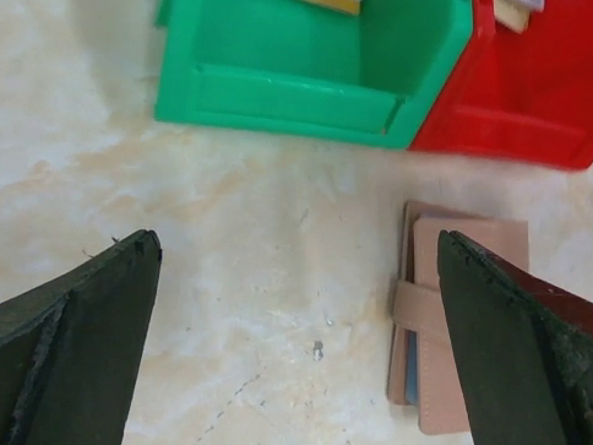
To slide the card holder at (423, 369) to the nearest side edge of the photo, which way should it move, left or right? Right
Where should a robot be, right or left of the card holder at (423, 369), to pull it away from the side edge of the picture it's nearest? Left
